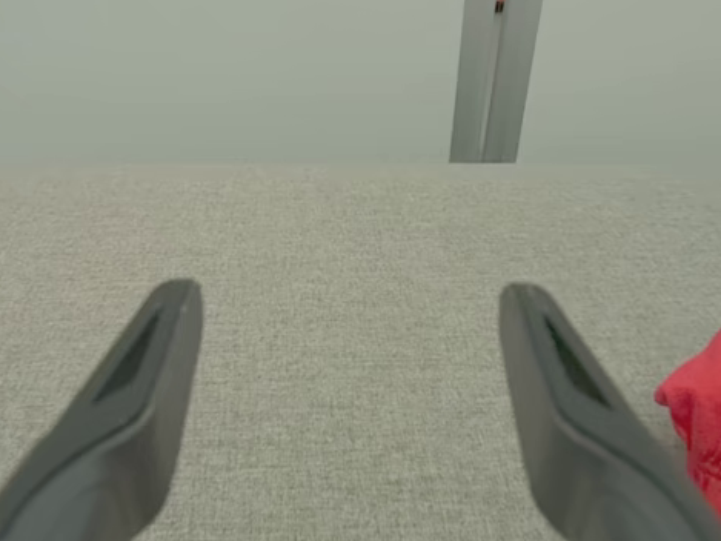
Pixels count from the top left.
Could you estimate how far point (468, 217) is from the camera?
~41.8 cm
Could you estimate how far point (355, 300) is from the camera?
~34.1 cm
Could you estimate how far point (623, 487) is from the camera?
~7.4 cm
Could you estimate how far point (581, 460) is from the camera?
~8.0 cm
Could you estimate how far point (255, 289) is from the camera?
~34.5 cm
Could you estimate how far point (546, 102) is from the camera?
~80.2 cm
